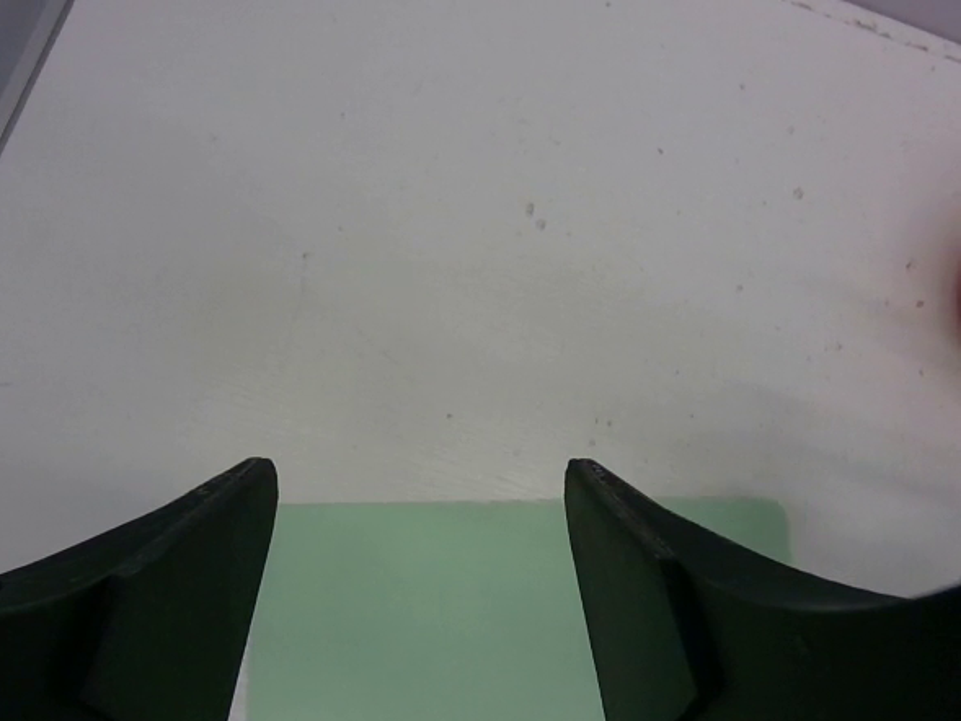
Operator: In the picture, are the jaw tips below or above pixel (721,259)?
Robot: Below.
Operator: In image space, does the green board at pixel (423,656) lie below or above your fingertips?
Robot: Below.
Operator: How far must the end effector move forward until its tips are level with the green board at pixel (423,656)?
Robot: 1.1in.
